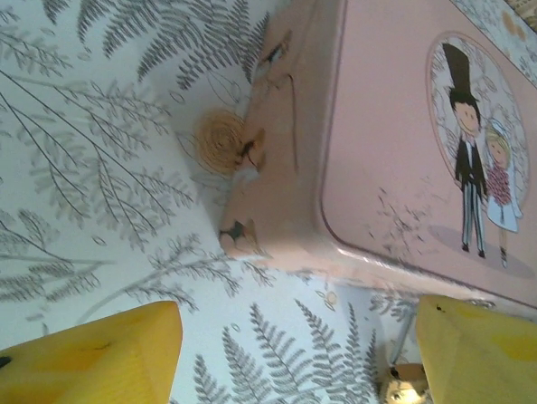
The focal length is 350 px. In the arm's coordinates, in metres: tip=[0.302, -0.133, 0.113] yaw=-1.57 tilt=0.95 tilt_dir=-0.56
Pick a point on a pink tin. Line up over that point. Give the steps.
Pink tin: pixel (425, 123)
Spot straight below the gripper: (177, 309)
Error right in the image ~ 0.085 m
Error up in the image ~ 0.085 m
Image right, in the arm's axes = (cos(yaw), sin(yaw)) = (cos(-1.57), sin(-1.57)) = (0.001, -1.000)
Image up, in the arm's axes = (-sin(yaw), cos(yaw)) = (1.000, 0.001)
Move = error right * image right + error up * image up = 0.085 * (0.001, -1.000) + 0.085 * (1.000, 0.001) = (0.085, -0.085) m
Target = tip + move = (0.302, -0.133) + (0.085, -0.085) = (0.387, -0.218) m
Length of the move = sqrt(0.085**2 + (-0.085)**2) = 0.120 m
Lined up already (within 0.02 m)? 0.120 >= 0.02, so no
